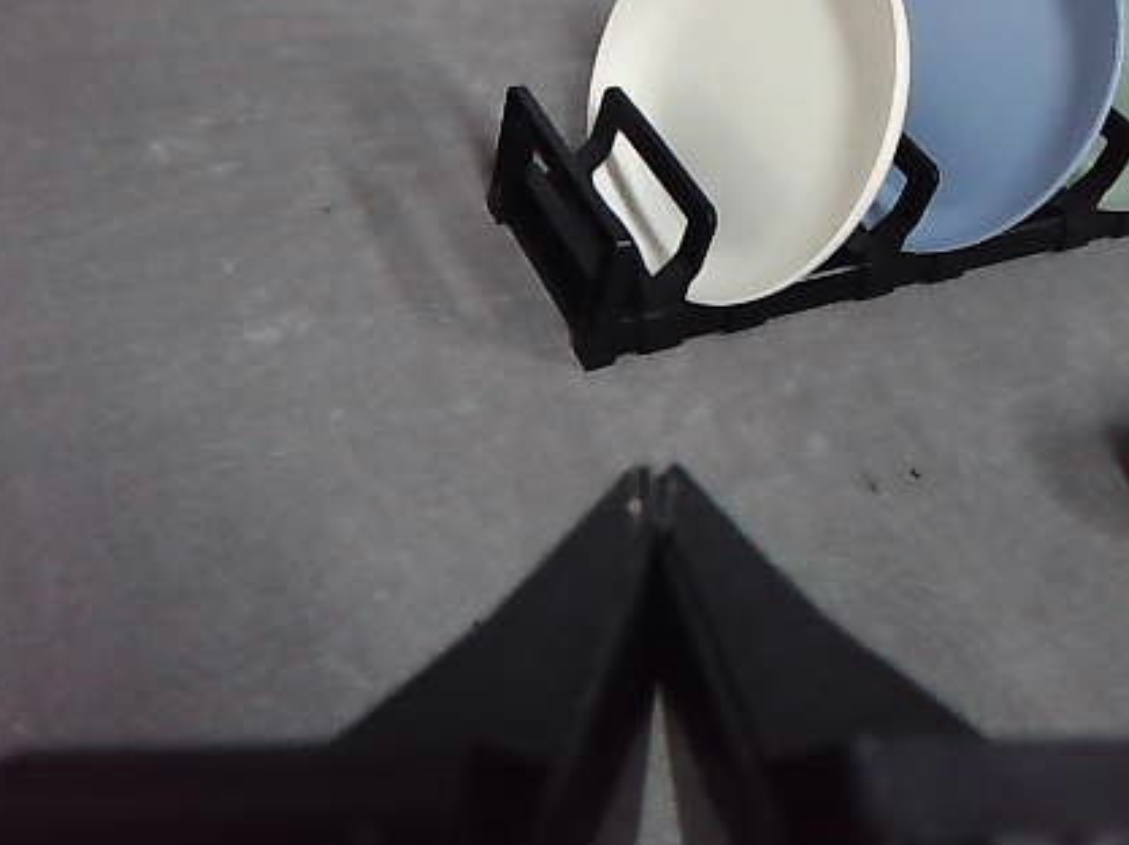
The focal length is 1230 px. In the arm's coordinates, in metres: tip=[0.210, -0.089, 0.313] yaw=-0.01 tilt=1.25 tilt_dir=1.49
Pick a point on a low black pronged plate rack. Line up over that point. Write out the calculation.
Low black pronged plate rack: pixel (610, 261)
Spot straight below the gripper: below the image
Error right in the image ~ 0.029 m
Error up in the image ~ 0.324 m
Image right, in the arm's axes = (cos(yaw), sin(yaw)) = (cos(-0.01), sin(-0.01)) = (1.000, -0.010)
Image up, in the arm's axes = (-sin(yaw), cos(yaw)) = (0.010, 1.000)
Move = error right * image right + error up * image up = 0.029 * (1.000, -0.010) + 0.324 * (0.010, 1.000) = (0.032, 0.324) m
Target = tip + move = (0.210, -0.089) + (0.032, 0.324) = (0.242, 0.235) m
Length of the move = sqrt(0.032**2 + 0.324**2) = 0.326 m
Already lined up (within 0.02 m)? 0.326 >= 0.02, so no
